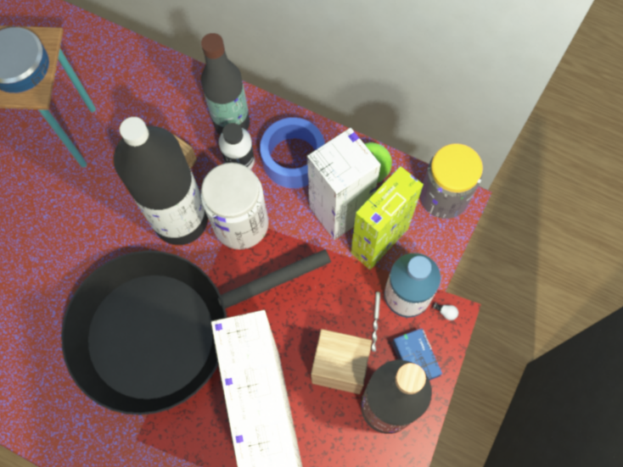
the bottle located at <236, 146> depth value:
111.6cm
farther target (the box located at <384, 217>, the surface at <321, 106>):
The surface at <321, 106>
the jar located at <235, 205> z distance from camera:
101.7cm
